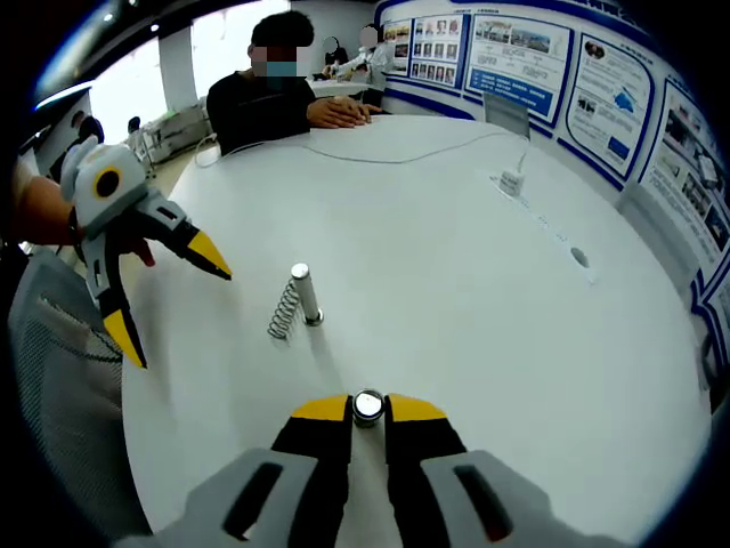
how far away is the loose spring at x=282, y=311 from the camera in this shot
19.0 cm.
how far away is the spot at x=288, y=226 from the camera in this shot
26.2 cm.
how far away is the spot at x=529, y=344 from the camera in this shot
17.8 cm.
